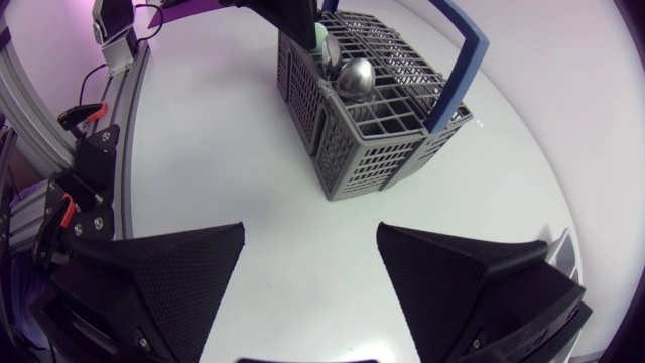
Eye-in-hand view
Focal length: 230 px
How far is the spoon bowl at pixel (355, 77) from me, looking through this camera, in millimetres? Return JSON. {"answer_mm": 159}
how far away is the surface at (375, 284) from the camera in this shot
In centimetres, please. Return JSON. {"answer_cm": 21.6}
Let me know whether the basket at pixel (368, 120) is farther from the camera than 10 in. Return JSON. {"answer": false}
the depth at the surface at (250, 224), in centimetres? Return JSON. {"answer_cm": 23.3}
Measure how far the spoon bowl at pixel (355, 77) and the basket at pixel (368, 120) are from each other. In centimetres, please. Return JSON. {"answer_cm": 3.5}
